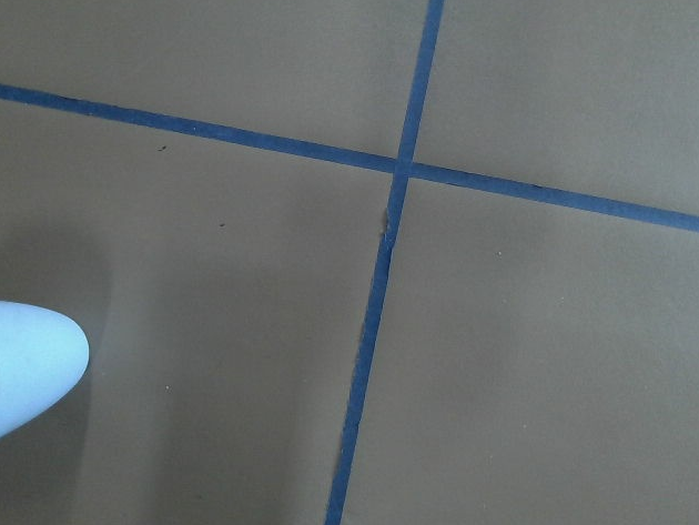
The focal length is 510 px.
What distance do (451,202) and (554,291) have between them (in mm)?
89

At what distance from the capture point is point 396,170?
339 millimetres

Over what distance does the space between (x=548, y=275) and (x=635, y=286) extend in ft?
0.186

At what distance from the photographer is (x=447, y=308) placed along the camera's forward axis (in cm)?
33.6

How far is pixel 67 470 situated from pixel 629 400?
1.214ft

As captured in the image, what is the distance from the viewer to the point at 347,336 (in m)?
0.337

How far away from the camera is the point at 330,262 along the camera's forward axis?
33.8 centimetres

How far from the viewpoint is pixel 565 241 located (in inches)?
13.21

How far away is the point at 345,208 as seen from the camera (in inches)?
13.35

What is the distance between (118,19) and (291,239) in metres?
0.190

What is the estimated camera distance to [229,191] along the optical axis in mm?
341

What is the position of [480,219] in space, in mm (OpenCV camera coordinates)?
(86, -28, 337)

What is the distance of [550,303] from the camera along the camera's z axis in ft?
1.098

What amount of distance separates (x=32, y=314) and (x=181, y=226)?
10.0 centimetres

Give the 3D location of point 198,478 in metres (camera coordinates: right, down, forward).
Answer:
(-0.099, 0.141, 0.336)

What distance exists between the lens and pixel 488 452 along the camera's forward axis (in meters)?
0.333

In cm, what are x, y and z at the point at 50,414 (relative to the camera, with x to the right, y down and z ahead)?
(-19.7, 10.0, 33.9)

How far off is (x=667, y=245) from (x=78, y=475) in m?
0.414
